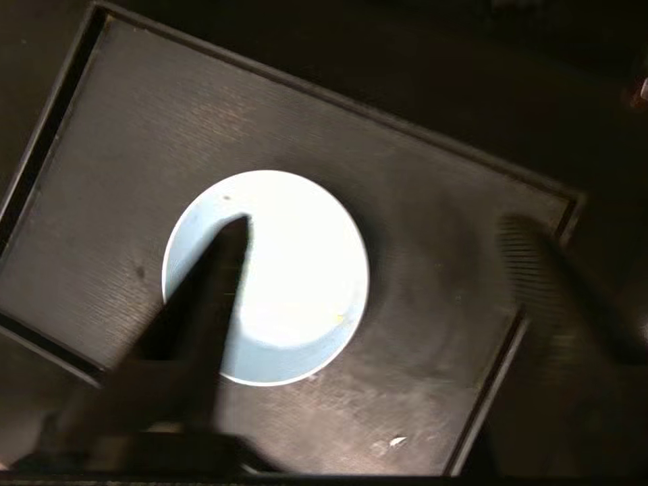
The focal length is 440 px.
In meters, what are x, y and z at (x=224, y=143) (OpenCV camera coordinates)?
(-0.070, -0.070, 0.310)

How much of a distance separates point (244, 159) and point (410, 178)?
115 mm

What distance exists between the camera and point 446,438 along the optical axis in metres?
0.27

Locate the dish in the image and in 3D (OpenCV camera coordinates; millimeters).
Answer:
(289, 269), at (-23, 18, 288)

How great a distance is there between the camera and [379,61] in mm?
303

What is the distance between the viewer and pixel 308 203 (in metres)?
0.27

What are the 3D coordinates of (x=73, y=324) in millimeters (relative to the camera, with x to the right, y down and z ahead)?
(-179, 58, 316)

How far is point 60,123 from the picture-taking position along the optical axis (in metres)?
0.34

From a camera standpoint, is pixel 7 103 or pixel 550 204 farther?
pixel 7 103

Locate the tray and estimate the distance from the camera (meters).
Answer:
(114, 168), 0.325 meters

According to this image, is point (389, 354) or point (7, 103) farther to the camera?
point (7, 103)

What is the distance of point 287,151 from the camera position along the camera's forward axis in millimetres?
300

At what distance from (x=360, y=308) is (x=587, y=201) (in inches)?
6.39

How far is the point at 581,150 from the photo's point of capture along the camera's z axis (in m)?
0.27

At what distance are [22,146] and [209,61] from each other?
166mm

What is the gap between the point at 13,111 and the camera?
35.7 cm

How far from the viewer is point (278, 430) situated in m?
0.29

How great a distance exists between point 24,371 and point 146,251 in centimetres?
13.0
